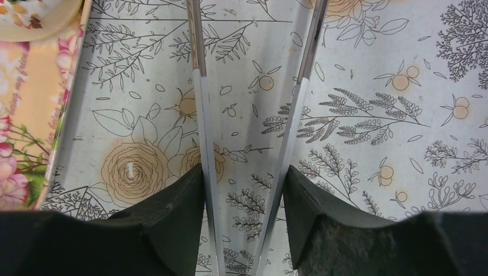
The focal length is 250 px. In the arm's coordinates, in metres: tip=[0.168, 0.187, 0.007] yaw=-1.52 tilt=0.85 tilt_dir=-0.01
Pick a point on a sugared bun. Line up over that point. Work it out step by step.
Sugared bun: pixel (33, 18)
Spot straight below the gripper: (244, 169)
Gap right in the image ≈ -0.101 m
Gap up in the image ≈ 0.077 m
Image right, in the arm's axes = (cos(yaw), sin(yaw)) = (cos(-1.52), sin(-1.52)) = (0.051, -0.999)
Image up, in the arm's axes = (-sin(yaw), cos(yaw)) = (0.999, 0.051)
Move = gap right × image right + gap up × image up = -0.101 × (0.051, -0.999) + 0.077 × (0.999, 0.051) = (0.072, 0.105) m
Target = tip + move = (0.168, 0.187) + (0.072, 0.105) = (0.240, 0.292) m
Distance to move = √(0.072² + 0.105²) = 0.127 m
Lined up before moving (within 0.02 m)? 0.127 ≥ 0.02, so no
